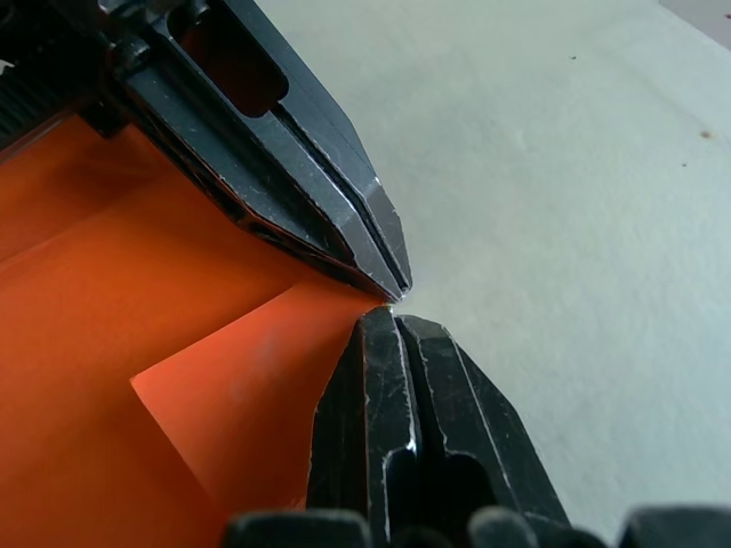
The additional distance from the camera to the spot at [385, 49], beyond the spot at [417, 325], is 0.075 metres.
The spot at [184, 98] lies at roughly 0.090 metres from the camera.
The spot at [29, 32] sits 0.085 metres from the camera.
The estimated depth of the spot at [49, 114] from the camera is 0.089 metres.
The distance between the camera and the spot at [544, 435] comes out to 0.096 metres.
